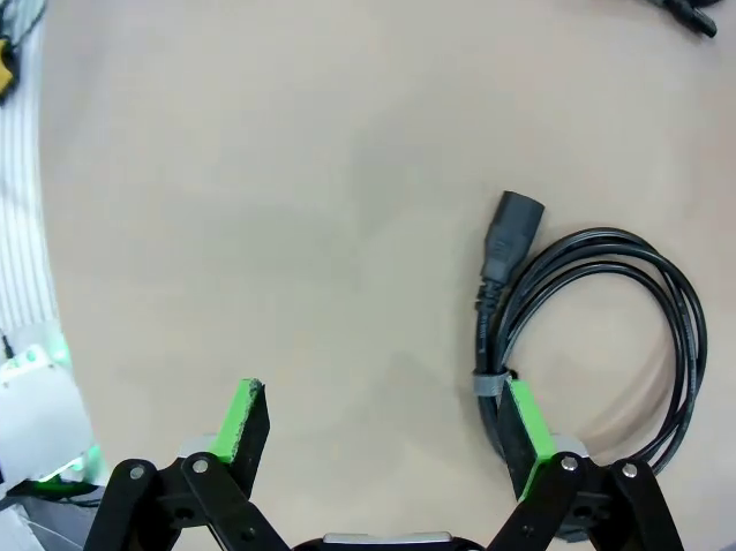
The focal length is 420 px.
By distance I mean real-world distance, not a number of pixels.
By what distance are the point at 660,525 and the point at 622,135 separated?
0.202 metres

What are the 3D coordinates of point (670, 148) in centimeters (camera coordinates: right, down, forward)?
(17.5, -7.5, 18.8)

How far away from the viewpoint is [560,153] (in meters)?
0.200

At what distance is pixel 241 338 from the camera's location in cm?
23.8

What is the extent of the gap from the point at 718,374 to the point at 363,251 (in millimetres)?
245

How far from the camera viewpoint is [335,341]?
0.230 m

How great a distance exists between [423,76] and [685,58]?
0.565ft

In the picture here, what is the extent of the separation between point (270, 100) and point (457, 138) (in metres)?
0.107

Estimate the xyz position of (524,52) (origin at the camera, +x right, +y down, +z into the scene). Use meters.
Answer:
(0.086, -0.124, 0.196)

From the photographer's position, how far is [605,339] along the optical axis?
20.8 cm

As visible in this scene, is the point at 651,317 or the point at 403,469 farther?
the point at 403,469

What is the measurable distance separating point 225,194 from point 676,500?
0.374 metres

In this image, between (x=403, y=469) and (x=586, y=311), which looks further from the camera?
(x=403, y=469)

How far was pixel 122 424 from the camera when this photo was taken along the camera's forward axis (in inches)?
10.38

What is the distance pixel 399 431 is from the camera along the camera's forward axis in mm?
231

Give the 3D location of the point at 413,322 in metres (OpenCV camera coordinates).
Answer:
(0.025, 0.025, 0.222)

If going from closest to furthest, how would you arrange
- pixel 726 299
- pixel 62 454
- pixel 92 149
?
pixel 726 299, pixel 92 149, pixel 62 454

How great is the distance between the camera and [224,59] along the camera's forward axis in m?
0.220

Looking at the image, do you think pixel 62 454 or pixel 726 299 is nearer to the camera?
pixel 726 299

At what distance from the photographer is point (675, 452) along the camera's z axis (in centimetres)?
19.1

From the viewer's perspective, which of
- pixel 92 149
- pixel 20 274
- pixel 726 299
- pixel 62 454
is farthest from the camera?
pixel 20 274

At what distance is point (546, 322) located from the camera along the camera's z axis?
0.694 ft

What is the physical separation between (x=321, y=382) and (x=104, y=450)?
0.210 meters
